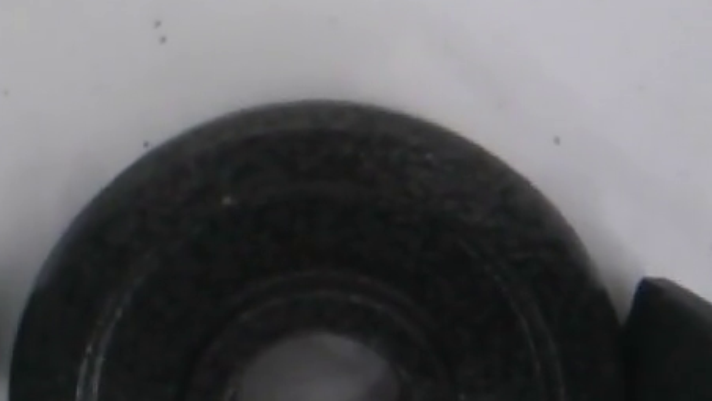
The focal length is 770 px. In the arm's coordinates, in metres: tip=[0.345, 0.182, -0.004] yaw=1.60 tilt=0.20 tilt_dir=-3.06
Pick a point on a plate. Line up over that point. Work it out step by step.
Plate: pixel (316, 189)
Going straight down, the gripper lands at: (309, 331)
Gap right in the picture ≈ 0.001 m
Gap up in the picture ≈ 0.025 m
Picture right, in the arm's axes = (cos(yaw), sin(yaw)) = (cos(1.60), sin(1.60)) = (-0.029, 1.000)
Picture up, in the arm's axes = (-sin(yaw), cos(yaw)) = (-1.000, -0.029)
Move = gap right * picture right + gap up * picture up = 0.001 * (-0.029, 1.000) + 0.025 * (-1.000, -0.029) = (-0.025, 0.000) m
New position = tip + move = (0.345, 0.182) + (-0.025, 0.000) = (0.320, 0.182) m
Length of the move = sqrt((-0.025)^2 + 0.000^2) = 0.025 m
Lined up to begin with (within 0.02 m)? 0.025 >= 0.02, so no
